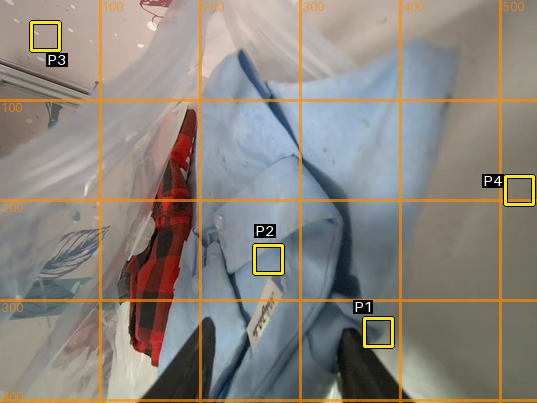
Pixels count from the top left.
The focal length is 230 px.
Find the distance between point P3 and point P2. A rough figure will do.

69 centimeters

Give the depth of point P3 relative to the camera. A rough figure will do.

48 centimeters

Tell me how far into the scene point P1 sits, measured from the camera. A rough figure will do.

10 centimeters

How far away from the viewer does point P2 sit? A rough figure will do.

12 centimeters

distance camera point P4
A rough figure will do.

8 centimeters

